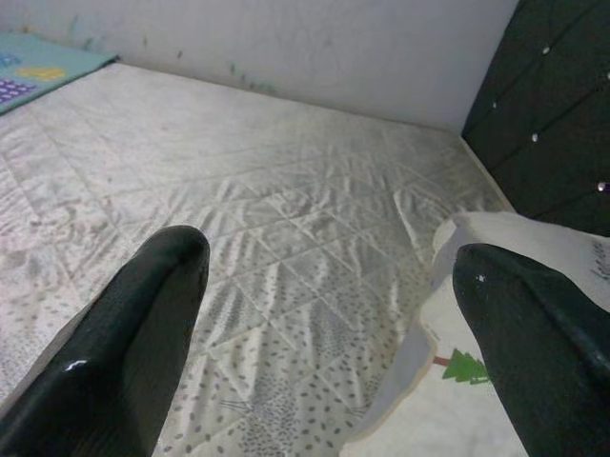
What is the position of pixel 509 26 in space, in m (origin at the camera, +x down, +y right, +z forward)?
(-0.572, 0.567, 1.098)

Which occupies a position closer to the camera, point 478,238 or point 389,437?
point 389,437

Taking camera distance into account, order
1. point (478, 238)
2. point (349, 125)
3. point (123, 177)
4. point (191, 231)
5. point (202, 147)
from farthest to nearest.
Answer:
point (349, 125) → point (202, 147) → point (123, 177) → point (478, 238) → point (191, 231)

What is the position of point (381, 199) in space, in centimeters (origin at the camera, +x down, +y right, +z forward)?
(-6.2, 16.1, 86.7)

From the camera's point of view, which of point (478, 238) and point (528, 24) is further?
point (528, 24)

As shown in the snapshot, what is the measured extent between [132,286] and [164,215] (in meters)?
0.641

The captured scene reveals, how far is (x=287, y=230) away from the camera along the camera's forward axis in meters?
0.706

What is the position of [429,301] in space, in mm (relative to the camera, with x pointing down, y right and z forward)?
(93, 150, 488)

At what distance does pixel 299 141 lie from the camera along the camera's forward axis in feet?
3.353

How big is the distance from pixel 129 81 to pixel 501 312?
49.66 inches

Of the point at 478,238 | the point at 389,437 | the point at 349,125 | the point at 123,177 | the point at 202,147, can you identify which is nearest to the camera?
the point at 389,437

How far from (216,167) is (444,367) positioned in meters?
0.622

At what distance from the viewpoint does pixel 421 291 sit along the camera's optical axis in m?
0.646

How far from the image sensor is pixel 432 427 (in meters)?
0.344

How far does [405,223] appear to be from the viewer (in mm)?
806

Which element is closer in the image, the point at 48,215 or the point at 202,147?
the point at 48,215

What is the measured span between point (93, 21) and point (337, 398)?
4.369 feet

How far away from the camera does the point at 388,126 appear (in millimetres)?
1233

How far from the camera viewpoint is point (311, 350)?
1.669 ft

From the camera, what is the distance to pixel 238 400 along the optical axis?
43.7 cm

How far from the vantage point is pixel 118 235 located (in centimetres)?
61.1

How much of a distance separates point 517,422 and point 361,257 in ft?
2.011

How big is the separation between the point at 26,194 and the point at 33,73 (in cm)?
57.4
